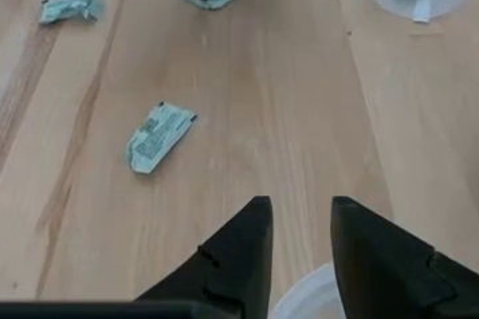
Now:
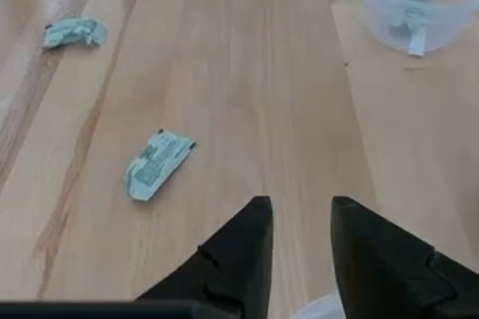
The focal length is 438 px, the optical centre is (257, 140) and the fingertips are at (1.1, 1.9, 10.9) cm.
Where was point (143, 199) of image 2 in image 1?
[145, 172]
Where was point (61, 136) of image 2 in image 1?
[60, 111]
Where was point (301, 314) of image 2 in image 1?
[305, 280]
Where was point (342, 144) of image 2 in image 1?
[346, 113]
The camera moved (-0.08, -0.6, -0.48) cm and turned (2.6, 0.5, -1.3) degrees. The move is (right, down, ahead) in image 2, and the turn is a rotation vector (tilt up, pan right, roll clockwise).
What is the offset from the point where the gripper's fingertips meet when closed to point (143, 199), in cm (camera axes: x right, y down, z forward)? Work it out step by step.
In image 1: (145, 172)
Lens distortion: small
With the camera's turn undone = (145, 172) rotated by (-2.6, -0.5, 1.3) degrees = (140, 190)
Shift in y = 190 − 199 = -9 px, too small to triangulate
Depth ≈ 26.0 cm
Right of the camera = (x − centre x) × depth / focal length = (143 − 257) × 26.0 / 438 = -6.8 cm
Down from the camera = (y − centre y) × depth / focal length = (199 − 140) × 26.0 / 438 = 3.5 cm
From the fingertips = (right, down, depth) − fingertips = (-6.8, 3.5, 26.0) − (1.1, 1.9, 10.9) = (-7.9, 1.6, 15.1) cm
If I closed now, would that point be between the fingertips? no
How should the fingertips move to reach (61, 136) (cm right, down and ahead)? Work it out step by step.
In image 1: (60, 111)
Lens distortion: small, but there's too little parallax to triangulate reliably
Depth ≈ 30.1 cm
Right of the camera = (x − centre x) × depth / focal length = (61 − 257) × 30.1 / 438 = -13.5 cm
Down from the camera = (y − centre y) × depth / focal length = (136 − 140) × 30.1 / 438 = -0.3 cm
From the fingertips = (right, down, depth) − fingertips = (-13.5, -0.3, 30.1) − (1.1, 1.9, 10.9) = (-14.6, -2.2, 19.2) cm
If I closed now, would that point be between the fingertips? no
